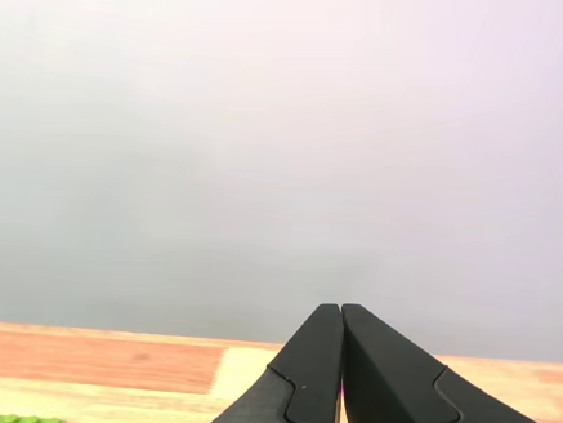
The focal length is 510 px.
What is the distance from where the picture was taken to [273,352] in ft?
1.62

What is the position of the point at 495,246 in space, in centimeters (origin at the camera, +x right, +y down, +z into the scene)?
(42.2, 7.0, 98.6)

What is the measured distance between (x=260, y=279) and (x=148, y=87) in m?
0.43

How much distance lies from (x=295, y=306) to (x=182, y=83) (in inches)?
19.59

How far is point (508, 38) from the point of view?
0.89 metres

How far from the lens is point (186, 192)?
3.347 feet

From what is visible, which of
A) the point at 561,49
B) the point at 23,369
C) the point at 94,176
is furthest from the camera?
the point at 94,176

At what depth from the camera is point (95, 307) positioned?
1.11m

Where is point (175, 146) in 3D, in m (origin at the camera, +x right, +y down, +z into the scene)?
(-0.204, -0.125, 0.996)

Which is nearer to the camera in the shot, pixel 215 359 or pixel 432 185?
pixel 215 359

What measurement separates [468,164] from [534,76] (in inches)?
7.42

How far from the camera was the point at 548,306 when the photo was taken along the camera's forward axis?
1.00 meters

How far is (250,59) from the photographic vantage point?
93.9 cm

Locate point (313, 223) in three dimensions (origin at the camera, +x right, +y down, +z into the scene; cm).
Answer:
(6.4, 2.5, 101.2)

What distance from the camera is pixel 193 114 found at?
97.6cm

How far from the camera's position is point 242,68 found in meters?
0.94

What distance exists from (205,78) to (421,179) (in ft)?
1.47

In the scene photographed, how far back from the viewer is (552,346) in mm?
1021

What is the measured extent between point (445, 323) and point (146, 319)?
25.10 inches

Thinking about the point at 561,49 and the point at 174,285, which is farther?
the point at 174,285

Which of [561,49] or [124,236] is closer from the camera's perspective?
[561,49]

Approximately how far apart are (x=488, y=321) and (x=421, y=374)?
105.7 centimetres

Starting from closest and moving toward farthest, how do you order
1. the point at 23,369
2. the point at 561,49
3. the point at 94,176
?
the point at 23,369, the point at 561,49, the point at 94,176
